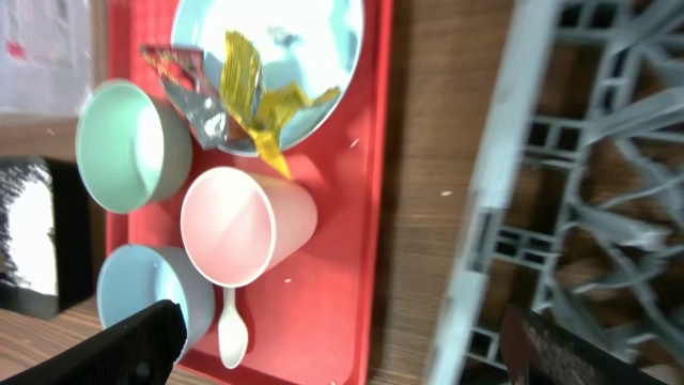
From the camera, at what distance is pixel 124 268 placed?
33.4 cm

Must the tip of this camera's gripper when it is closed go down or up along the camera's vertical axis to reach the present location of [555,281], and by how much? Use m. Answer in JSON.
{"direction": "down", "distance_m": 0.024}

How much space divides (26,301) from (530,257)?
0.588 metres

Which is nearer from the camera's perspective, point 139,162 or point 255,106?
point 255,106

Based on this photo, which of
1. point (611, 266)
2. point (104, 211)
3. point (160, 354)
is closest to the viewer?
point (160, 354)

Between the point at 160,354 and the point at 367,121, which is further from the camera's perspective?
the point at 367,121

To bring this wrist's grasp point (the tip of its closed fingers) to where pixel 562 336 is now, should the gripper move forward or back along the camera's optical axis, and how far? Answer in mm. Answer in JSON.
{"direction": "back", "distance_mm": 23}

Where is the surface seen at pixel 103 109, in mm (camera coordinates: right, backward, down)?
(-228, -333, -79)

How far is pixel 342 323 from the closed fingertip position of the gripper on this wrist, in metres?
0.206

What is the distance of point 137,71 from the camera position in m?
0.362

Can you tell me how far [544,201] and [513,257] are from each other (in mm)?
42

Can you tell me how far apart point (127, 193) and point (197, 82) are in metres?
0.156

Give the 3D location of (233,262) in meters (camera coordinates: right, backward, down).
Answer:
(-0.074, -0.244, 0.050)

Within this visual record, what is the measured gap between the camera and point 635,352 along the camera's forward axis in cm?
21.1

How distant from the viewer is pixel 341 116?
27.7cm

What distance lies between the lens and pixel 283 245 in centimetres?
22.3

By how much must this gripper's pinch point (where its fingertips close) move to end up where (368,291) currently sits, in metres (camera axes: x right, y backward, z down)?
(0.023, -0.168, 0.041)

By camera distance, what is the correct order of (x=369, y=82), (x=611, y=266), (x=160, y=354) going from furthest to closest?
1. (x=369, y=82)
2. (x=611, y=266)
3. (x=160, y=354)

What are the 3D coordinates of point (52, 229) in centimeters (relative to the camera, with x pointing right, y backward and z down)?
(-31.0, -37.2, 4.1)

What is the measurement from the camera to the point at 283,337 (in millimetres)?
309

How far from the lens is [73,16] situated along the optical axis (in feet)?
1.195

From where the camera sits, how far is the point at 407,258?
26.5 cm

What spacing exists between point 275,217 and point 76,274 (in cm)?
33.2

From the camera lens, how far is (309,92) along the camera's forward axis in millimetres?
281

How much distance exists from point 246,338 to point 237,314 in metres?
0.023

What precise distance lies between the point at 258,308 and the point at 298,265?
62mm

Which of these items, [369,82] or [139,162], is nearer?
[369,82]
